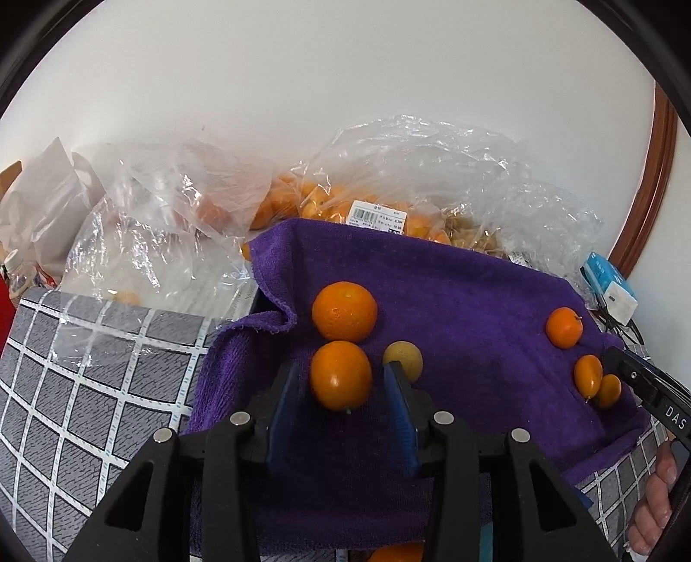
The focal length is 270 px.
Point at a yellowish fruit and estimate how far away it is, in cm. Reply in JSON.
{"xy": [404, 352], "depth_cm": 14.2}
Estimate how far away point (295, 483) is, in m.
0.099
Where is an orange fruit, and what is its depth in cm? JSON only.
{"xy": [339, 369], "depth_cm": 11.5}
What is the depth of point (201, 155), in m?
0.206
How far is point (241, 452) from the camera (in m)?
0.064
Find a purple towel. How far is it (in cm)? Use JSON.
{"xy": [476, 313], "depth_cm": 21.2}
